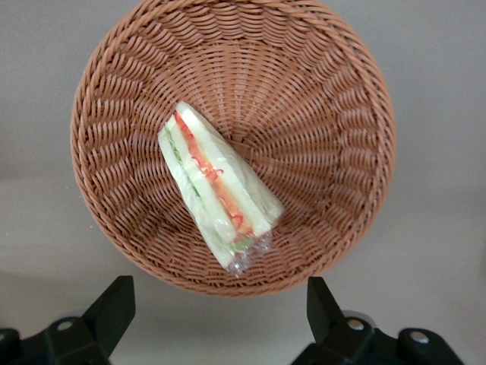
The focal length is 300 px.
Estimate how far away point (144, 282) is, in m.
0.375
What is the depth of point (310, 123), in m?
0.295
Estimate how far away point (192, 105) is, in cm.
29.0
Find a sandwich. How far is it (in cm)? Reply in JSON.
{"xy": [216, 186], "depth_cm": 23.2}
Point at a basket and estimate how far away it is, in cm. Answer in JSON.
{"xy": [326, 128], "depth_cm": 29.9}
